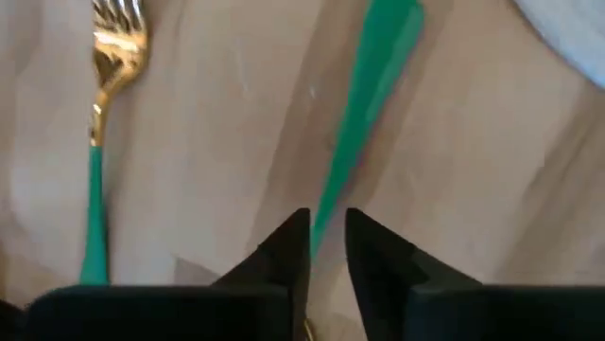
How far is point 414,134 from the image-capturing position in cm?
11.9

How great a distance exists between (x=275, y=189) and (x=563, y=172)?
111mm

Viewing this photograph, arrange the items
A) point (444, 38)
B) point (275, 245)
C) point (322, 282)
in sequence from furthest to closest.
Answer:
point (322, 282) > point (444, 38) > point (275, 245)

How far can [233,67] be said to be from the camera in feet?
0.41

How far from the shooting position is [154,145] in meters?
0.14

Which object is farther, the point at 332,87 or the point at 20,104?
the point at 20,104

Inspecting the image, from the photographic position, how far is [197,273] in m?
0.16

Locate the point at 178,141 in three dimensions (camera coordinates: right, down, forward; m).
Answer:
(-0.055, -0.013, 0.140)

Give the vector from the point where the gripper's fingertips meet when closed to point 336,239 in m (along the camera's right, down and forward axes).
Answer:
(0.006, 0.012, 0.028)

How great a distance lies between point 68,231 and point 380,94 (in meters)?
0.18

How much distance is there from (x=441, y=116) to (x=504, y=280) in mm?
74

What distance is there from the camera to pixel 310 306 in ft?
0.49

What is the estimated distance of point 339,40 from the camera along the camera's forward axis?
116 millimetres

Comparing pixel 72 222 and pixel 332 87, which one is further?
pixel 72 222

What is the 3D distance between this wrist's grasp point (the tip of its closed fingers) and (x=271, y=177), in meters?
0.04

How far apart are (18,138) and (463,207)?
8.52 inches

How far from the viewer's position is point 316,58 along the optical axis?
119 millimetres

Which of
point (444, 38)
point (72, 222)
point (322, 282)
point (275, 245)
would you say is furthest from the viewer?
point (72, 222)

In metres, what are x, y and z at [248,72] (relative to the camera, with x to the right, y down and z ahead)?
(-0.021, -0.040, 0.126)

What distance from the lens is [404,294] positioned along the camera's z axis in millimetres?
65

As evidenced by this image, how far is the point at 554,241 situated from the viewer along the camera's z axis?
0.12m

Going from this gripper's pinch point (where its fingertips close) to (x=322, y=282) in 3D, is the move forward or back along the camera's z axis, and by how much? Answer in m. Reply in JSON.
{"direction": "forward", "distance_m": 0.035}

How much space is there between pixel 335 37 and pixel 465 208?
0.278ft

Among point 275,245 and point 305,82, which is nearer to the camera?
point 275,245

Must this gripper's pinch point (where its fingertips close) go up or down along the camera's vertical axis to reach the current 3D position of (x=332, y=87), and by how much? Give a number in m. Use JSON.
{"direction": "up", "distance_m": 0.051}

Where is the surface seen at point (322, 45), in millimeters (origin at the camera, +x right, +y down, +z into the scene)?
(9, -48, 117)
